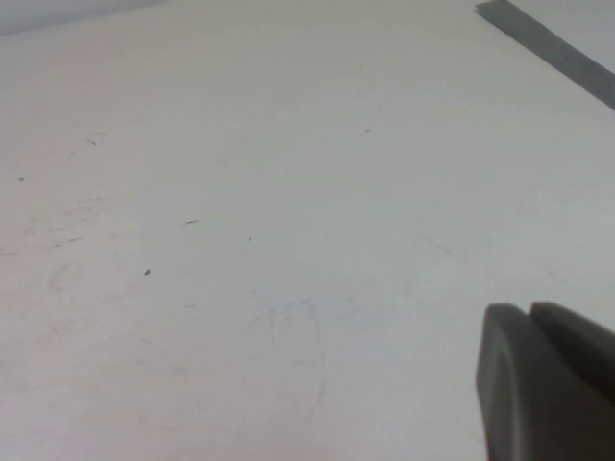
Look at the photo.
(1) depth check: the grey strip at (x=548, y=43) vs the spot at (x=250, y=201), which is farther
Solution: The grey strip at (x=548, y=43).
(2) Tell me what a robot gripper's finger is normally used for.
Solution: It is normally used to grasp and hold objects.
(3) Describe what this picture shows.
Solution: A mostly bare, pale surface with scuffs and dark specks is seen from above, with a grey strip at the upper right and a dark, rounded gripper part at the lower right.
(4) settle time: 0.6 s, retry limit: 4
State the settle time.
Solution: 0.6 s
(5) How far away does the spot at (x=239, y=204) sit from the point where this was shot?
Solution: 16.3 in.
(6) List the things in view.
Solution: pale scuffed surface, grey strip, dark gripper part
